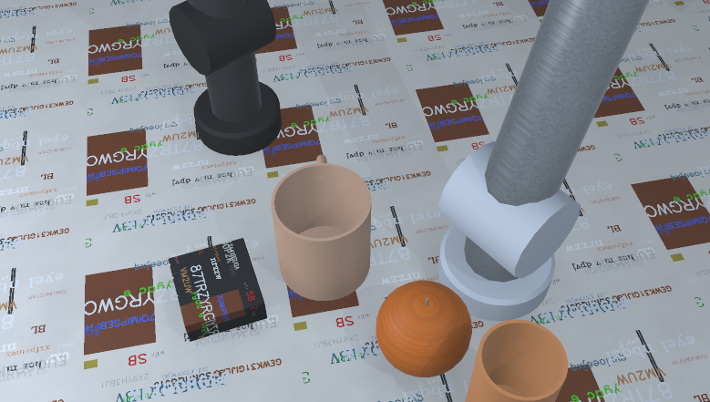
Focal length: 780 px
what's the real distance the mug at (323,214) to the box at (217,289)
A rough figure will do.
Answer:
Approx. 13 centimeters
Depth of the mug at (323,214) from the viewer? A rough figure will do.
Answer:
Approx. 78 centimeters
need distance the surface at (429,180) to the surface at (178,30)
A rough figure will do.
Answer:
Approx. 30 centimeters
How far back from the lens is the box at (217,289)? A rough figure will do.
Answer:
Approx. 71 centimeters
